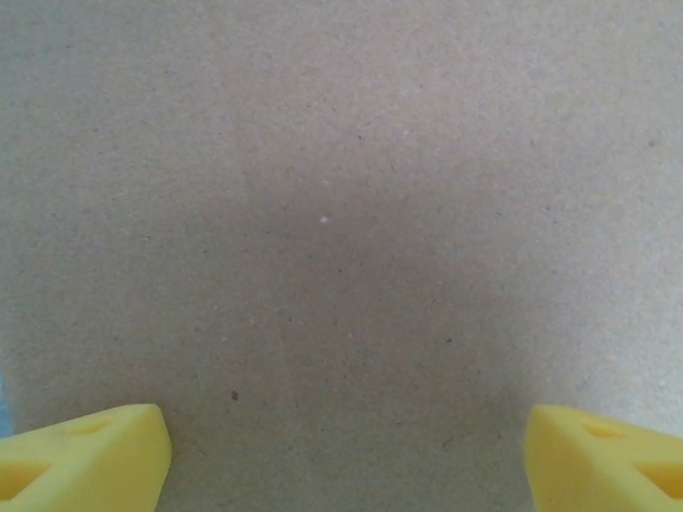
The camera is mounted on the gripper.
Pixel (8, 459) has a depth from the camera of 0.070 m.
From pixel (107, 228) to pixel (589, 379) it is 0.102 m.
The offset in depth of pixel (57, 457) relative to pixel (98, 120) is -0.024 m.
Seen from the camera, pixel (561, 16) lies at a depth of 0.101 m.
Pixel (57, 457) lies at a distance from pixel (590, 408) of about 0.099 m.
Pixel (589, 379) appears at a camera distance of 0.104 m.
